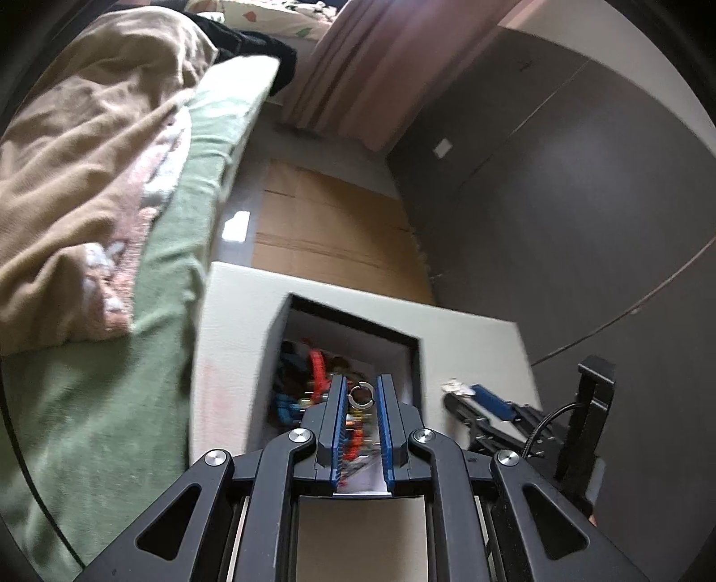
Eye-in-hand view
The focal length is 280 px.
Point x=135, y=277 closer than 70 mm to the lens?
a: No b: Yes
a
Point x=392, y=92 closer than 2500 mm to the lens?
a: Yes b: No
a
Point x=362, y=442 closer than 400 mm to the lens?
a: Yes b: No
a
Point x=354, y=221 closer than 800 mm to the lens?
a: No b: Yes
a
